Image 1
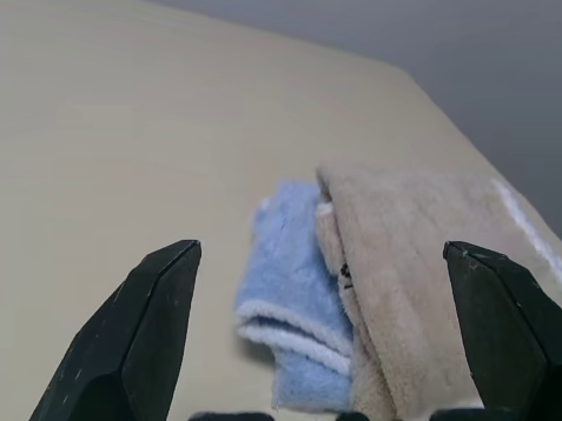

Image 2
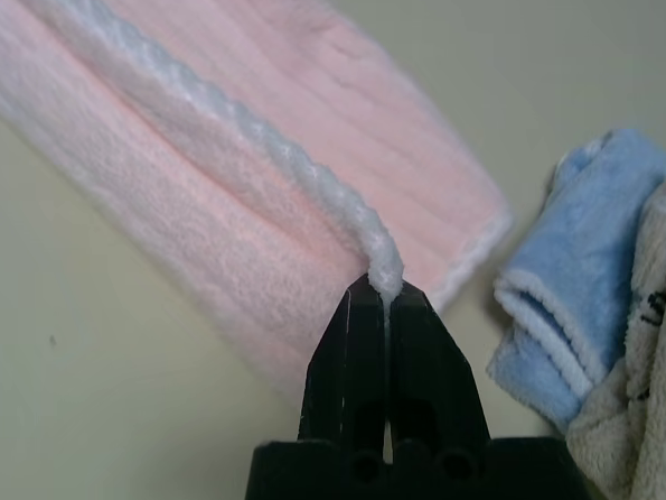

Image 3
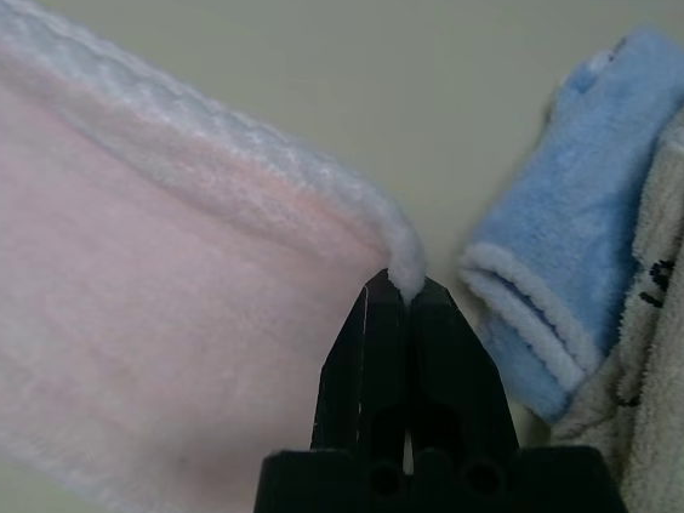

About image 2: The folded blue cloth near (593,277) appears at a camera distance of 0.188 m.
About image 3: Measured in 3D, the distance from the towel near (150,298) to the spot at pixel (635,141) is 0.178 m.
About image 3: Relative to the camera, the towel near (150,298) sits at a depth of 0.149 m.
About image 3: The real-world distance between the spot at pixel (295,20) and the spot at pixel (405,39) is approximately 0.049 m.
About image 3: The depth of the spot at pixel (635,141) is 0.172 m.
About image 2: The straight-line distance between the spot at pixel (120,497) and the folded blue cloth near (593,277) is 0.196 m.
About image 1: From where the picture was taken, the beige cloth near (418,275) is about 0.205 m away.
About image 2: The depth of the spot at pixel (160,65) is 0.155 m.
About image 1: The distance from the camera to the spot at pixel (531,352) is 0.080 m.
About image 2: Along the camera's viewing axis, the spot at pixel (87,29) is 0.158 m out.
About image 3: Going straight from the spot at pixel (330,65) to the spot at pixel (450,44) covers 0.060 m.
